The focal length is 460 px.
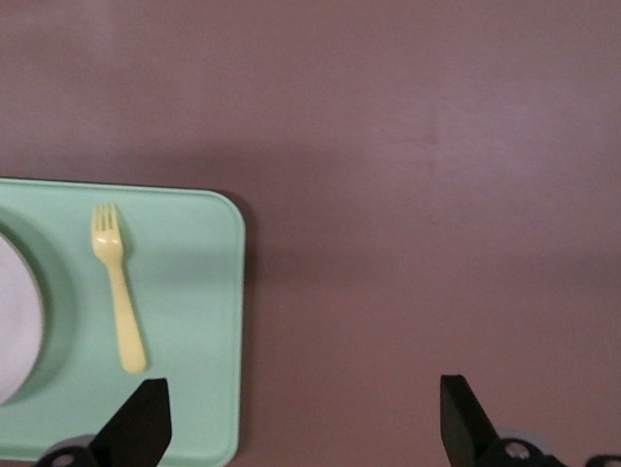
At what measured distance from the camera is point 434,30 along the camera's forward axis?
37.3 cm

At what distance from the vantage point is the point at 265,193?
1.338 ft

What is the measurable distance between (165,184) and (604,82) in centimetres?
38.9

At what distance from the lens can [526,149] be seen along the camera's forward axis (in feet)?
1.260

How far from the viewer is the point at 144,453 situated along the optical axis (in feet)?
0.439

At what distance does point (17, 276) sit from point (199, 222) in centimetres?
17.2

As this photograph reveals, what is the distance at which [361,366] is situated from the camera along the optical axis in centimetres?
42.9

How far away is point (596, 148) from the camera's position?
14.93 inches

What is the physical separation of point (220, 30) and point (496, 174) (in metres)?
0.267

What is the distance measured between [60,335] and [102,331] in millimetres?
41

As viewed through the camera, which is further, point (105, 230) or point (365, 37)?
point (105, 230)

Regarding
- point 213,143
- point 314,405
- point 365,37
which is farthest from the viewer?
point 314,405

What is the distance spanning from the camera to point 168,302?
430 mm

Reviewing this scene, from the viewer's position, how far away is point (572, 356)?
41.3 centimetres

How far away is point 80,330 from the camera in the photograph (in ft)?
1.446

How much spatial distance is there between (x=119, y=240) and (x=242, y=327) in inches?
5.27

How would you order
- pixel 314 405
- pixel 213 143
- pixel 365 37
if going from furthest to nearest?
pixel 314 405 > pixel 213 143 > pixel 365 37

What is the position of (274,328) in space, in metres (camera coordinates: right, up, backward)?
(-0.033, -0.086, -0.429)

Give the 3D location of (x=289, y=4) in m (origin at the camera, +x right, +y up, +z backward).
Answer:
(-0.017, 0.192, -0.378)

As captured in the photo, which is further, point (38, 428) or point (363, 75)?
point (38, 428)

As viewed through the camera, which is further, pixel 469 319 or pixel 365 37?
pixel 469 319

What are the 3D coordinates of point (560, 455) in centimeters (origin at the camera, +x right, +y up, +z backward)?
(23.9, -21.2, -43.1)

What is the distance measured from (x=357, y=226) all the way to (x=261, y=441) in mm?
227
